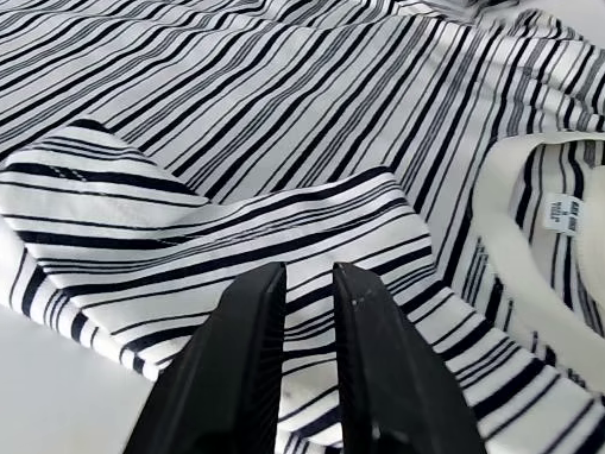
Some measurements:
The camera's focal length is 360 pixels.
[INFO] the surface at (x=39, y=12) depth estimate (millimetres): 254
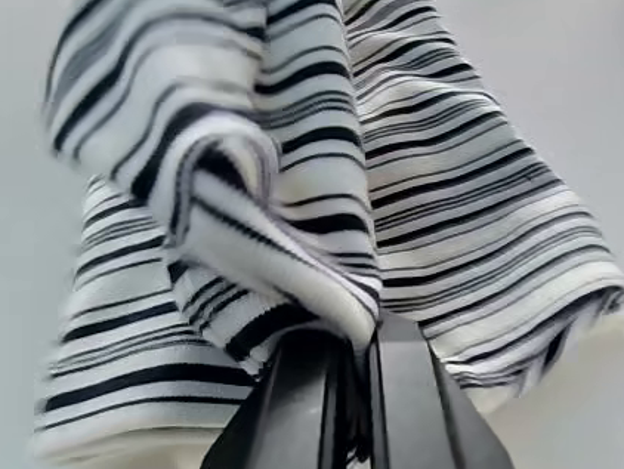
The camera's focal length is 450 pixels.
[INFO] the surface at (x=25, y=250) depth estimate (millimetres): 167
